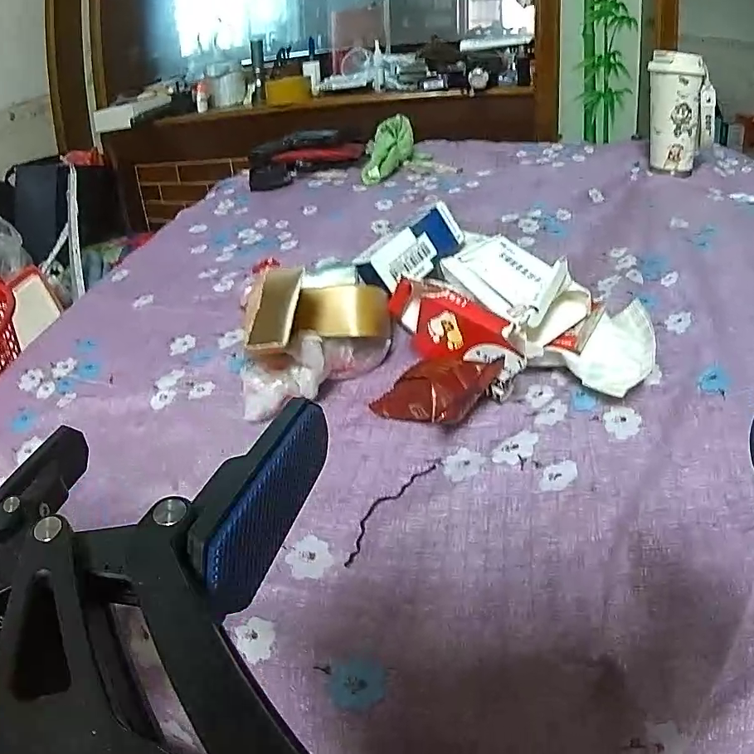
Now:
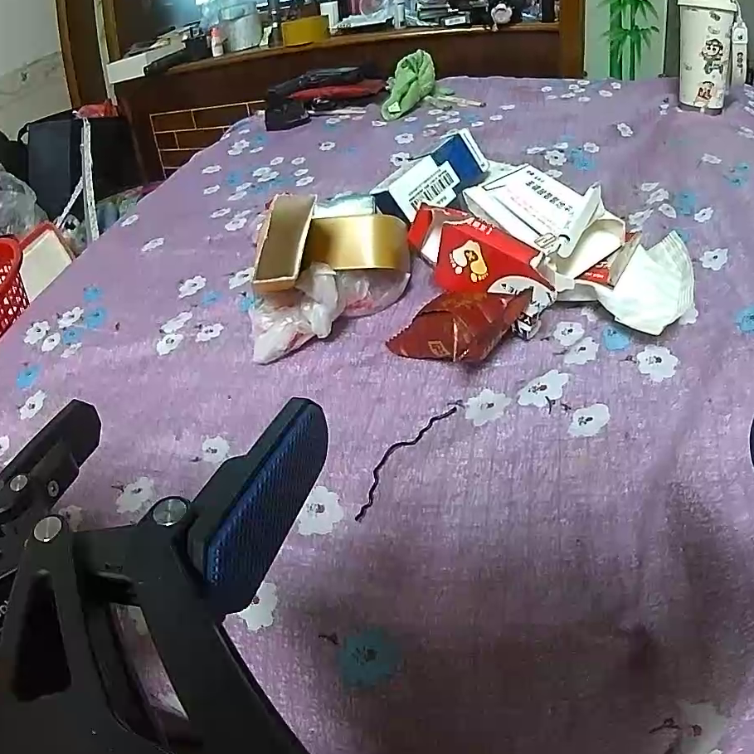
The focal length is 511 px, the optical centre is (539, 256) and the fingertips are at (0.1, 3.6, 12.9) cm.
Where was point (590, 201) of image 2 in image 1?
[557, 273]
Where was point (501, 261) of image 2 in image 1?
[475, 331]
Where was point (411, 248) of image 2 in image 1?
[391, 316]
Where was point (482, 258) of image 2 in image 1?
[457, 328]
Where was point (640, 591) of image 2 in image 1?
[606, 625]
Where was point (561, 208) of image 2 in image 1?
[531, 279]
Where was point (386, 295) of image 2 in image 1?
[369, 360]
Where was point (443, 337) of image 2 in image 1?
[422, 401]
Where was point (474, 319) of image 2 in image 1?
[450, 385]
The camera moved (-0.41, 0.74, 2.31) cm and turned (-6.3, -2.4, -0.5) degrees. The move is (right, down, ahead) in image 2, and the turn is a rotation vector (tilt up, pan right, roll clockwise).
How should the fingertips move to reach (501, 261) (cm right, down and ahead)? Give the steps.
Match in image 1: (475, 331)
Lens distortion: small
Corrected for the turn = (475, 331) rotated by (6.3, 2.4, 0.5) degrees = (497, 274)
Parallax in y = 274 - 261 = 13 px
Pixels from centre = 274 - 256 = 18 px
Depth = (focal length * move down - pixels from centre * move ahead) / parallax = (511 * 0.74 - 18 * 2.31) / 13 = (378.14 - 41.58) / 13 = 336.56 / 13 = 25.9 cm
Right of the camera = (x - centre x) * depth / focal length = (501 - 539) * 25.9 / 511 = -1.9 cm
Down from the camera = (y - centre y) * depth / focal length = (261 - 256) * 25.9 / 511 = 0.3 cm
Offset = (right, down, depth) - fingertips = (-1.9, 0.3, 25.9) - (0.1, 3.6, 12.9) = (-2.0, -3.3, 13.0) cm
Between the fingers? no
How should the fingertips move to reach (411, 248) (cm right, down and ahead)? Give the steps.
Match in image 1: (391, 316)
Lens distortion: too large to triangulate
Estimated depth: about 29.2 cm
Right of the camera: about -7.5 cm
Down from the camera: about -0.5 cm
Offset = (right, down, depth) - fingertips = (-7.5, -0.5, 29.2) - (0.1, 3.6, 12.9) = (-7.6, -4.1, 16.3) cm
Between the fingers? no
